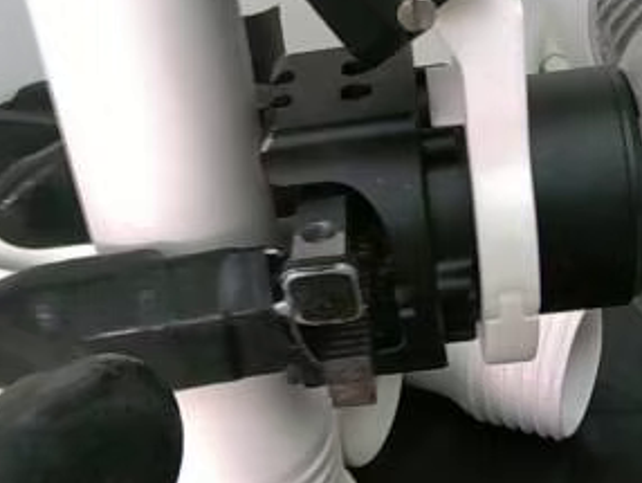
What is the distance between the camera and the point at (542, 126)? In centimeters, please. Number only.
15.8
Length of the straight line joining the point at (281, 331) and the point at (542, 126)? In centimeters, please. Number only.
5.7
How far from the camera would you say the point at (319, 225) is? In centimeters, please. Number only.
15.1
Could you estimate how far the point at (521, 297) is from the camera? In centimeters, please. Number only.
15.9
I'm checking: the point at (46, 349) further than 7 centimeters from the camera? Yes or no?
Yes
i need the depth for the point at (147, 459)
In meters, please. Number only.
0.089
